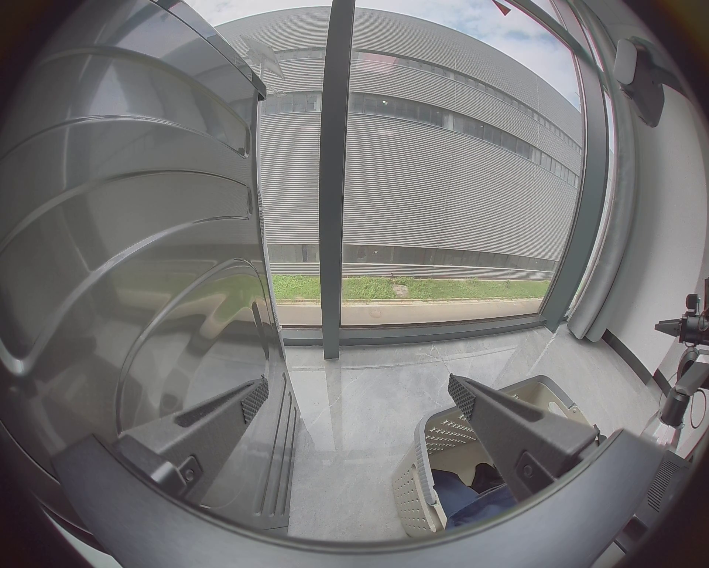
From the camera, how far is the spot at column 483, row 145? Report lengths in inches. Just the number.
23.0
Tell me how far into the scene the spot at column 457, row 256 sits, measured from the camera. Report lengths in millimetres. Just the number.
808
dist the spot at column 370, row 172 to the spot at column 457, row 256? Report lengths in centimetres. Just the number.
52.8
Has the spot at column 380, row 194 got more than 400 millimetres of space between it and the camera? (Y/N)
Y
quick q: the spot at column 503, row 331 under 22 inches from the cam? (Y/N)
N
